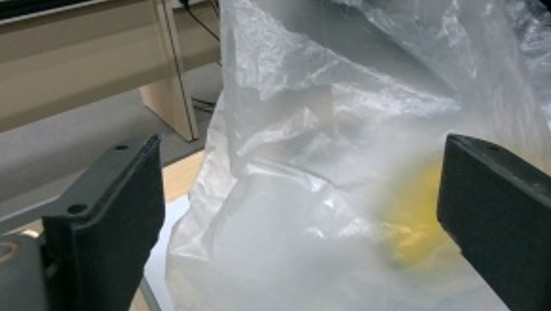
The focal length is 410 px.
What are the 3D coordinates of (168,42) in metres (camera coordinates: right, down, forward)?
(-0.425, -0.447, 1.599)

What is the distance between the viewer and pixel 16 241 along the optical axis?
64 millimetres

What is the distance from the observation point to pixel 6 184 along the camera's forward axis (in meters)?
1.715

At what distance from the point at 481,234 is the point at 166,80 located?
5.977 feet

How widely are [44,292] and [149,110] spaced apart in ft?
7.473

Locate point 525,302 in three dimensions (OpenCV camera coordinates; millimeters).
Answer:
(46, 27, 78)

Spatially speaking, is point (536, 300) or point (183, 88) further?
point (183, 88)

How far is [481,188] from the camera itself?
8.7cm

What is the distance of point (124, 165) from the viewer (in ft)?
0.271

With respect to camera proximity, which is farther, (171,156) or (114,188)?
(171,156)

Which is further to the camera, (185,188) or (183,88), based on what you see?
(183,88)

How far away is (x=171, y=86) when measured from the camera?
5.828ft

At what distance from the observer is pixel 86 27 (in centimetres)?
139.8

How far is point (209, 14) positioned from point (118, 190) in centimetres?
167.5

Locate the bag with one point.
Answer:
(341, 93)

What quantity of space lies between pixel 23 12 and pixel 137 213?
104.9 centimetres

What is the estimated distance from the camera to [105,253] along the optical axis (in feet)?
0.230

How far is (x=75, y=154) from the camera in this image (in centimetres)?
188.2
